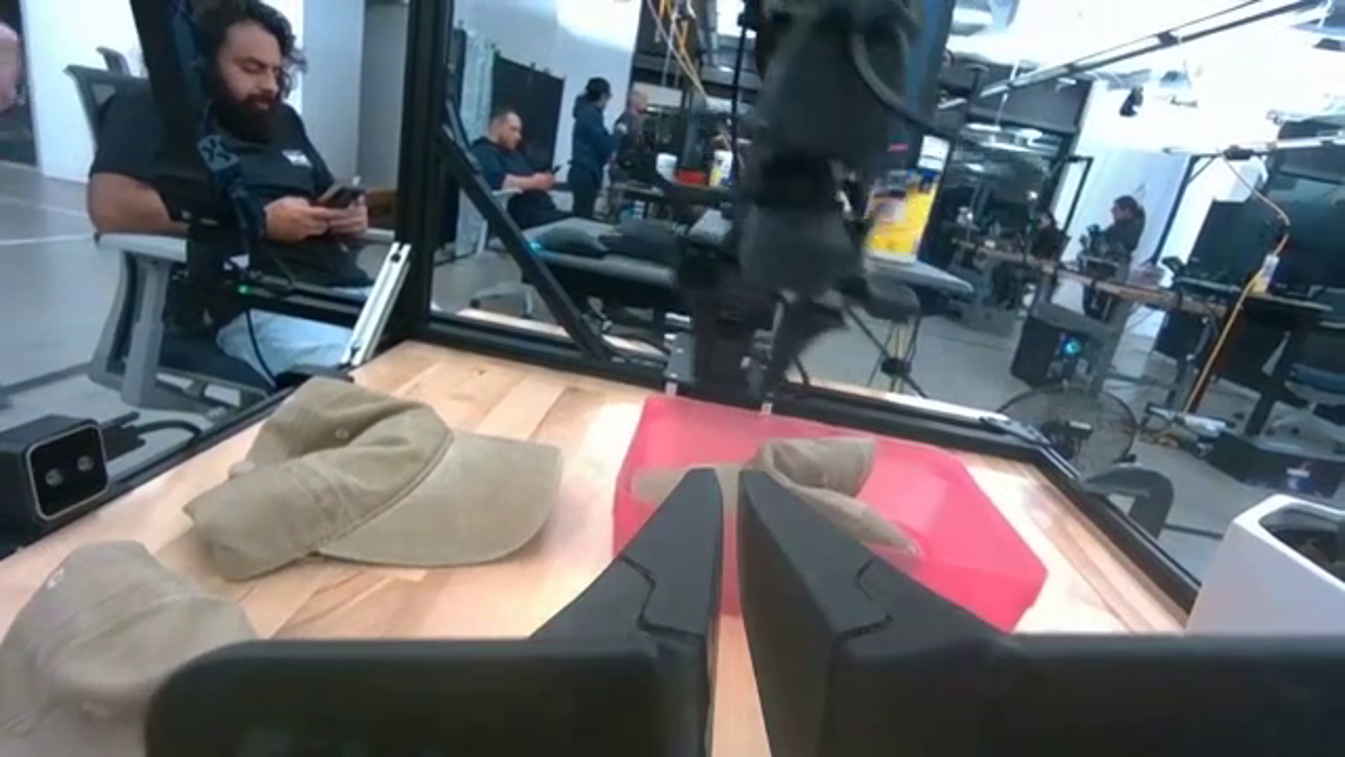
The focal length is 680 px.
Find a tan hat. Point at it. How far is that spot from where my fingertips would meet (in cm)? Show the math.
Where the fingertips would meet: pixel (734, 497), depth: about 10.9 cm
Tan hat: pixel (362, 484), depth: about 38.7 cm
Ahead = object depth - fingertip depth = 38.7 - 10.9 = 27.8 cm
Right of the fingertips: about -18.5 cm
Down from the fingertips: about 4.0 cm
Distance = sqrt(ahead^2 + right^2 + down^2) = sqrt(27.8^2 + (-18.5)^2 + 4.0^2) = 33.6 cm
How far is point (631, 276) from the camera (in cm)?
112.0
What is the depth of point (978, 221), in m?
4.773
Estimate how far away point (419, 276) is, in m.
0.763
